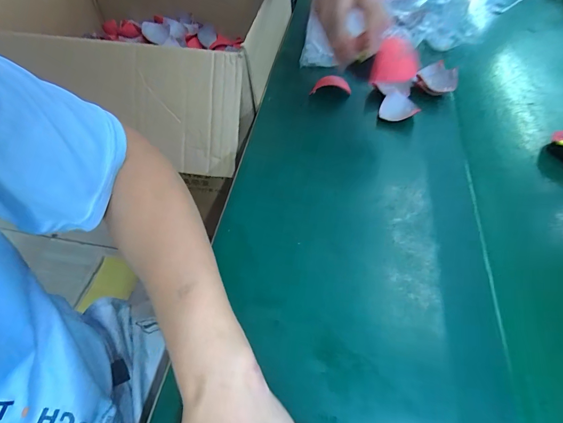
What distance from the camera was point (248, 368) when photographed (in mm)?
230

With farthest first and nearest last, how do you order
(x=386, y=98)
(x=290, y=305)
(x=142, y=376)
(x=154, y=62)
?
(x=386, y=98) > (x=154, y=62) > (x=142, y=376) > (x=290, y=305)

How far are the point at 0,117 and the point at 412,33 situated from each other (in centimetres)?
62.4

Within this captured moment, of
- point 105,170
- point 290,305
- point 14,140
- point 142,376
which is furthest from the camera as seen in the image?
point 142,376

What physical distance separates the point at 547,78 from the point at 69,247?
1400mm

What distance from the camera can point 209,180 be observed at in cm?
69.5

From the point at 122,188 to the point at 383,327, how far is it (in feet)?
0.886

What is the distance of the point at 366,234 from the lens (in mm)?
371

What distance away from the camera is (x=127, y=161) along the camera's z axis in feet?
0.918

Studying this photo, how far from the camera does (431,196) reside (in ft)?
1.313

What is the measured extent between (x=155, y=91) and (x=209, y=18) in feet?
1.420

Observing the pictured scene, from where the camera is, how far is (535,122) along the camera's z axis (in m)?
0.497

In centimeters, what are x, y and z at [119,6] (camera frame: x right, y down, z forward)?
(-44.7, -56.5, 84.7)

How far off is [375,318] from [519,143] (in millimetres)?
354

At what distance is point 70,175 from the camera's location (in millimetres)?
235

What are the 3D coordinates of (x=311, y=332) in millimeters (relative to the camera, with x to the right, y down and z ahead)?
(29, 116, 308)

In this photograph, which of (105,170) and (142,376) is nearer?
(105,170)

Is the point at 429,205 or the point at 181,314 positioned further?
the point at 429,205

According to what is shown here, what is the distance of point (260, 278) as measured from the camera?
33.8 centimetres

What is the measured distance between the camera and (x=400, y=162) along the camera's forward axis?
43.1 centimetres

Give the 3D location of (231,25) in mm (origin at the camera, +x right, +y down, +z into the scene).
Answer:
(-123, -452, 761)

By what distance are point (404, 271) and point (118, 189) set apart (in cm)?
29.4

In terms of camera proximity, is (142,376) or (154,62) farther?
(154,62)
